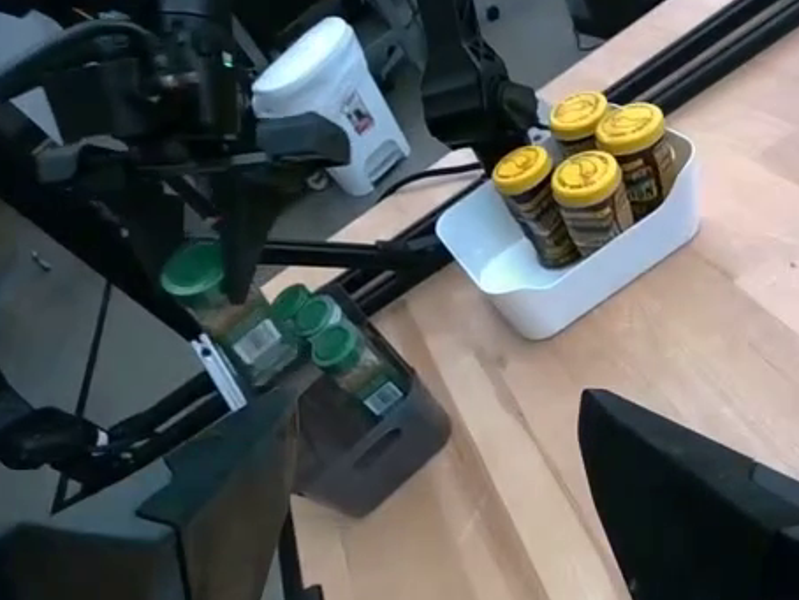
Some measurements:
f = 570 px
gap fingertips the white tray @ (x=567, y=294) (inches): 14.9
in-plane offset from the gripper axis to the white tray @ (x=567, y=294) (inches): right by 5.4, then down by 3.7
